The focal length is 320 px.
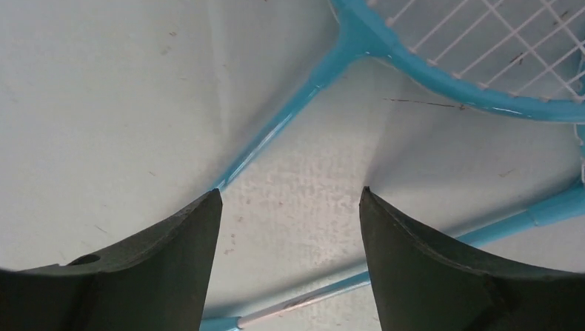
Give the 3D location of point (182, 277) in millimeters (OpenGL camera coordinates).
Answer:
(-34, -34, -98)

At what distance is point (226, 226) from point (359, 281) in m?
0.083

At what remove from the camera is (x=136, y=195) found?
0.196 meters

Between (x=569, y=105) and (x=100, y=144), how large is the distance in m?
0.220

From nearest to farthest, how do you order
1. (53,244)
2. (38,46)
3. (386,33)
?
(386,33)
(38,46)
(53,244)

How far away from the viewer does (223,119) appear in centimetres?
15.3

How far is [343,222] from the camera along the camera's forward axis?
16.5cm

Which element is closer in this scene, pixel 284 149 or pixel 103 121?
pixel 284 149

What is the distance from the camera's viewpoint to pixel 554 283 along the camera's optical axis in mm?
42

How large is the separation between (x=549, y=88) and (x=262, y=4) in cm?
10.8

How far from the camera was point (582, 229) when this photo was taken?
0.135 metres

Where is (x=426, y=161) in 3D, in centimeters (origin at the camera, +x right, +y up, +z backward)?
(5.8, 0.2, -13.7)

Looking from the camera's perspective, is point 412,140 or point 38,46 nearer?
point 412,140

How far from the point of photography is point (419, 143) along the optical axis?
13.4 centimetres

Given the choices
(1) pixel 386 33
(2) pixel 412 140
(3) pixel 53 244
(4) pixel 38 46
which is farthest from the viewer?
(3) pixel 53 244

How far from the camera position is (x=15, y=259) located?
28.0 cm

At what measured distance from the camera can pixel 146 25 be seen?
0.138 m

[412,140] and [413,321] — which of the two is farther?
[412,140]

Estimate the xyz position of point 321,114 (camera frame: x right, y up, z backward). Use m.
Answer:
(0.012, 0.022, -0.139)

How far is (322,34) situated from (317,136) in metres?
0.044

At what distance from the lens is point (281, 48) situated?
5.05 inches

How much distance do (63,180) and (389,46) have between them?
0.214 m

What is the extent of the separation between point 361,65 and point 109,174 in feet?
0.529
